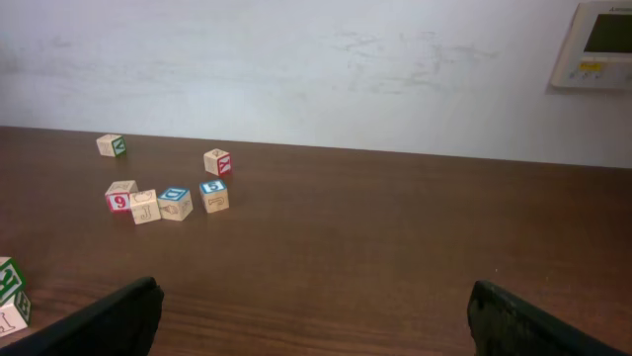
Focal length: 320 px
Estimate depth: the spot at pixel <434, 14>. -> 50.1 cm
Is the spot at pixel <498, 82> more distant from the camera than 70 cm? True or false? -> false
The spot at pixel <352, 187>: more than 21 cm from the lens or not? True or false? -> true
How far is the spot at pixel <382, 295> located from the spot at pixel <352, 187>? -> 21.0 cm
